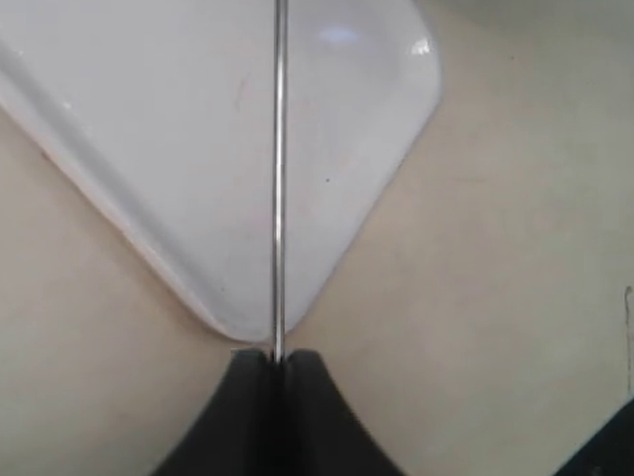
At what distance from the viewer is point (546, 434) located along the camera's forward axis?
349 millimetres

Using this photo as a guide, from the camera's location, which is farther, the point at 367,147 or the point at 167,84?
the point at 367,147

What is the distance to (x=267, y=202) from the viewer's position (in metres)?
0.25

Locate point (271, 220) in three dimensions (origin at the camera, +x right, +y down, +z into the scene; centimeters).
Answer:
(-1.7, -0.7, 24.5)

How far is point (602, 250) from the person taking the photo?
1.447 ft

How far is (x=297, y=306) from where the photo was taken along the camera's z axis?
0.24 m

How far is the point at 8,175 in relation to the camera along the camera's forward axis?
0.18 metres

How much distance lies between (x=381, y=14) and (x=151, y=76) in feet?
0.46

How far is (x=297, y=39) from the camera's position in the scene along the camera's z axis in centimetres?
27.4

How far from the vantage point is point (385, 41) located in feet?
1.04

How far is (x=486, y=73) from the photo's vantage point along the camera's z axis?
0.39m

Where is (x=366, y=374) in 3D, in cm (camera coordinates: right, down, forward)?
(1.9, 5.4, 26.6)

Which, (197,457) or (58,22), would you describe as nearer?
(197,457)

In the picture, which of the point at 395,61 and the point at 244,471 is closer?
the point at 244,471

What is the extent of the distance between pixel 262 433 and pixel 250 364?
0.02m

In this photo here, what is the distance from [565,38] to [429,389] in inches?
11.74

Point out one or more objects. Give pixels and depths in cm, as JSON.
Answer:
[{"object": "tray", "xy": [113, 91], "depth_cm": 21.0}, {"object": "skewer", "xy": [278, 131], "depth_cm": 25.7}]

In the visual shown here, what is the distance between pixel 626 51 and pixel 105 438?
0.52 meters
